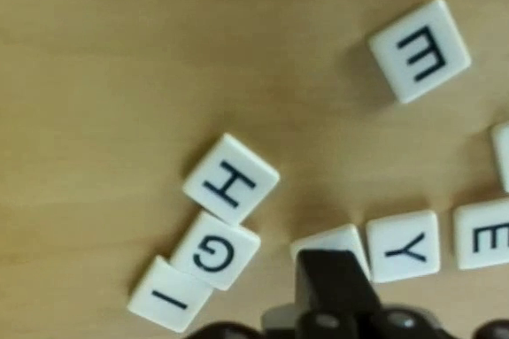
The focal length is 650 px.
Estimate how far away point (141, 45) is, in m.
0.154
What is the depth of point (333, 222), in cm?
17.7
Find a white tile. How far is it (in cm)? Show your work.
Location: (420, 51)
Opposite edges: (402, 16), (440, 85)
Apparent span = sqrt((440 - 402)^2 + (85 - 16)^2) = 79 px
Actual span ≈ 1.9 cm
Distance from the camera = focal length * actual span / apparent span = 650 * 1.9 / 79 = 15.6 cm
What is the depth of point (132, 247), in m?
0.179
